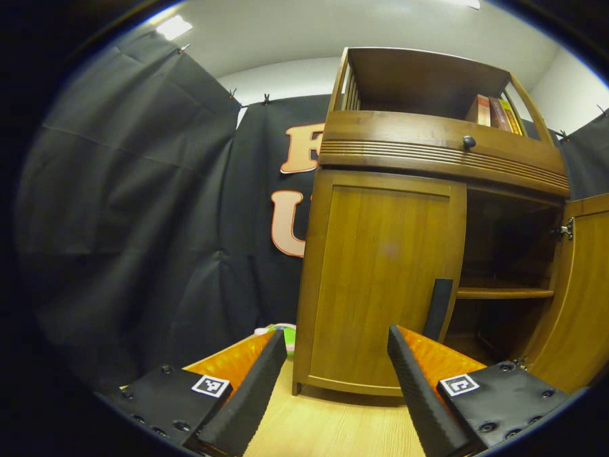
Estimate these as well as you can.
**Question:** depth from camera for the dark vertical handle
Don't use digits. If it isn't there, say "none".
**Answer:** Two hundred seventy-one millimetres.

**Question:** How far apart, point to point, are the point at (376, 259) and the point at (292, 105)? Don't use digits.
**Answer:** One thousand one hundred fifty millimetres.

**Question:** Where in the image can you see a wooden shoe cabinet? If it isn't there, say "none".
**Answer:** (445, 155)

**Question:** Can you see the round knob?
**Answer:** Yes.

